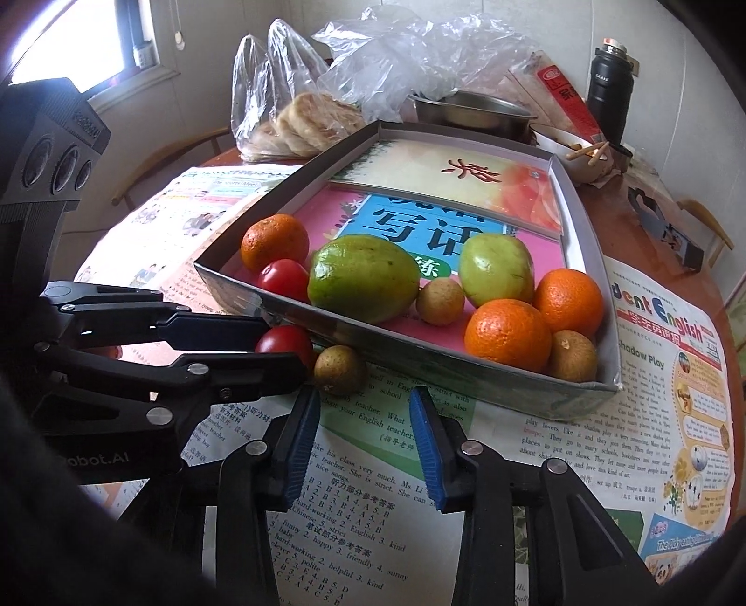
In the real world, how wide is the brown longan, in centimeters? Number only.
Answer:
2.4
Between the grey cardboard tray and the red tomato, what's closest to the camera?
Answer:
grey cardboard tray
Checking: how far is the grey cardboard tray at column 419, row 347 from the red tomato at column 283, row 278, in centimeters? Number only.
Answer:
7.4
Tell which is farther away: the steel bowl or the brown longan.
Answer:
steel bowl
